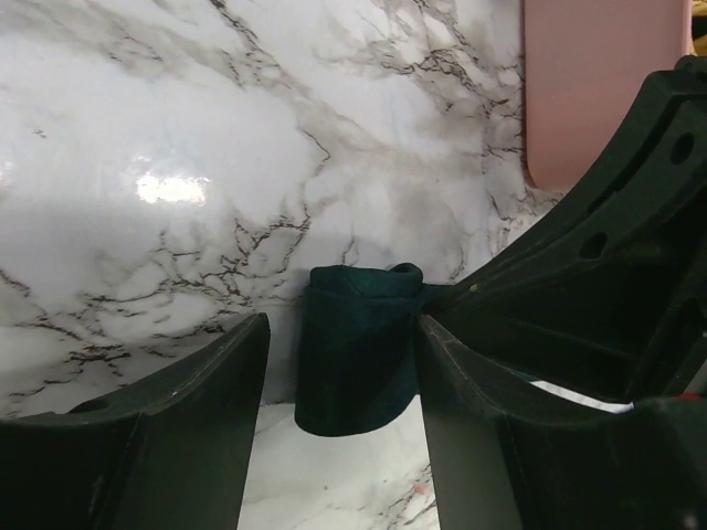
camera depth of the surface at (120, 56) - 11.9 cm
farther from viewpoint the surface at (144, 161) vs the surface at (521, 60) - The surface at (521, 60)
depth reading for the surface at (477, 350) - 17.2 cm
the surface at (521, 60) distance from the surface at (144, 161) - 23.1 cm
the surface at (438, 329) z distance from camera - 12.4 cm
